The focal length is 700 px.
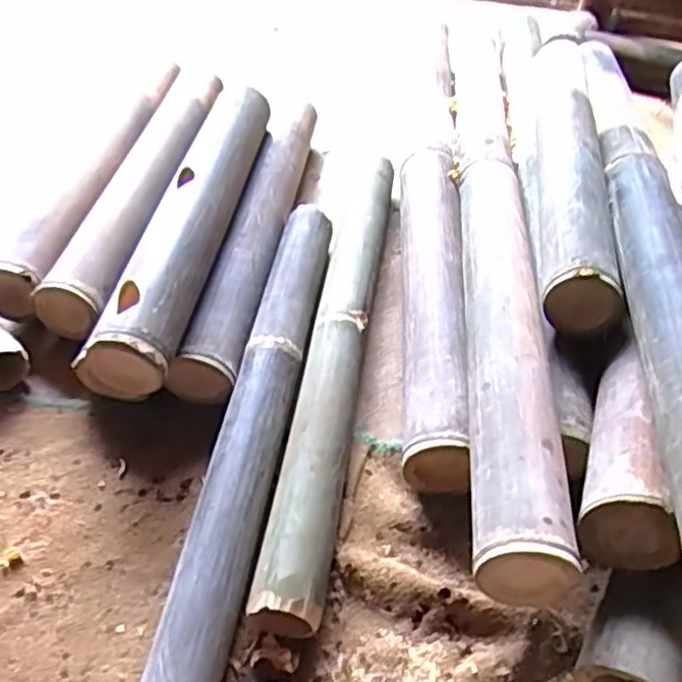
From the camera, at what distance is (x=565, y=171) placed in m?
0.79

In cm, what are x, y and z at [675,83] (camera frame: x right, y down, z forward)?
(51.4, -39.5, 107.7)

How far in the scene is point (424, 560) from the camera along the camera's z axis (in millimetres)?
622

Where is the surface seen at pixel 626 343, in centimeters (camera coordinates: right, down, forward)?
(26.3, 0.2, 64.5)

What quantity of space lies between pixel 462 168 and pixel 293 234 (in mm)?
237

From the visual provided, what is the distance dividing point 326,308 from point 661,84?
0.83 m

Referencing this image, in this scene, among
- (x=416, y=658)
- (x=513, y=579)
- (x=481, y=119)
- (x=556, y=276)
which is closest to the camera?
(x=513, y=579)

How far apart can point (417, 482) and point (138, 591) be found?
0.26 metres

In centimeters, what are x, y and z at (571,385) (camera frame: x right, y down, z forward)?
(21.8, 4.2, 66.2)

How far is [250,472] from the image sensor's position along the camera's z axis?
0.62 meters

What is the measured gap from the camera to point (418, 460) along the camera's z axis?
2.070ft

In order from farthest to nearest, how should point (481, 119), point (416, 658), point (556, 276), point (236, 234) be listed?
point (481, 119), point (236, 234), point (556, 276), point (416, 658)

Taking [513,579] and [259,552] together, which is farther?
[259,552]

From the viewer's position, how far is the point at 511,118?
3.334ft

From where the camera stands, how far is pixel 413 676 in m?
0.55

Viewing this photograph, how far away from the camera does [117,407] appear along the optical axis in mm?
730

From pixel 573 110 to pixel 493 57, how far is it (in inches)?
15.31

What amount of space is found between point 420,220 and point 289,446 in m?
0.35

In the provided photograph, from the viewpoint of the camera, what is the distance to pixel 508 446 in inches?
21.05

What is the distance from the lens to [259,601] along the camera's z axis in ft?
1.80

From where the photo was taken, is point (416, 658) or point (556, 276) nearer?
point (416, 658)

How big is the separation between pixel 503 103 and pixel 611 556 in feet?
2.41

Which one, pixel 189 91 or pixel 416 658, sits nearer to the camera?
pixel 416 658
